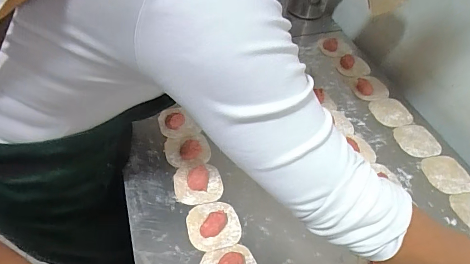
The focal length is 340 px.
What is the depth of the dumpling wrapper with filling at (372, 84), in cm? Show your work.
Endpoints: (351, 88), (388, 89)
Actual size ~ 8.2 cm
Size in pixels = sqrt((388 - 351)**2 + (89 - 88)**2) = 37 px
Distance = focal length * actual size / size in pixels = 340 * 8.2 / 37 = 75.4 cm
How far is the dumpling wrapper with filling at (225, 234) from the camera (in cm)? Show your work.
Endpoints: (186, 226), (241, 226)
Actual size ~ 8.3 cm
Size in pixels = 241 - 186 = 55 px
Distance = focal length * actual size / size in pixels = 340 * 8.3 / 55 = 51.3 cm
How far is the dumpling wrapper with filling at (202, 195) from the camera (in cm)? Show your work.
Endpoints: (173, 184), (223, 184)
Actual size ~ 8.2 cm
Size in pixels = 223 - 173 = 50 px
Distance = focal length * actual size / size in pixels = 340 * 8.2 / 50 = 55.8 cm
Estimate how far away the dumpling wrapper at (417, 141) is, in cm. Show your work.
Endpoints: (402, 125), (433, 156)
Actual size ~ 8.5 cm
Size in pixels = sqrt((433 - 402)**2 + (156 - 125)**2) = 44 px
Distance = focal length * actual size / size in pixels = 340 * 8.5 / 44 = 65.7 cm
